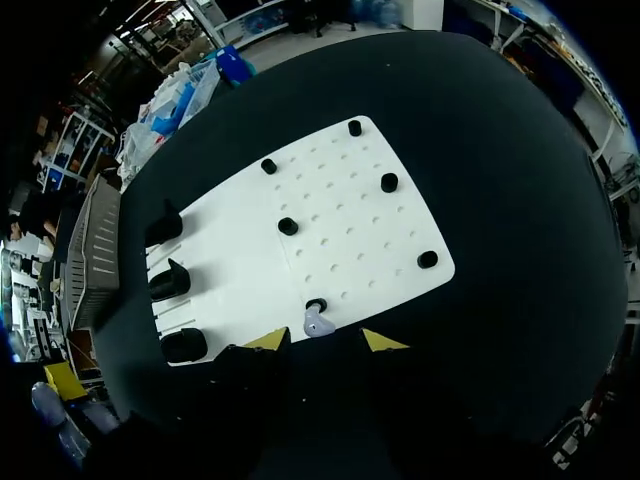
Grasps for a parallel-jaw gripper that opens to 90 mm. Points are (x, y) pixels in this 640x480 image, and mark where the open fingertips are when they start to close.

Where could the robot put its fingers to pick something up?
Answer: [[182, 319], [200, 370]]

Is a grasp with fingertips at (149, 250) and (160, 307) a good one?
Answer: No

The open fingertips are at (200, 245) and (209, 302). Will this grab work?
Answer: No

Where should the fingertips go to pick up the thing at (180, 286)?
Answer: [[170, 254], [188, 317]]

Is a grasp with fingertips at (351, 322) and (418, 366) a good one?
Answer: No

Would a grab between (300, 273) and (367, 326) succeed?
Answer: No

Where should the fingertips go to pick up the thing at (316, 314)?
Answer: [[301, 329], [342, 299]]

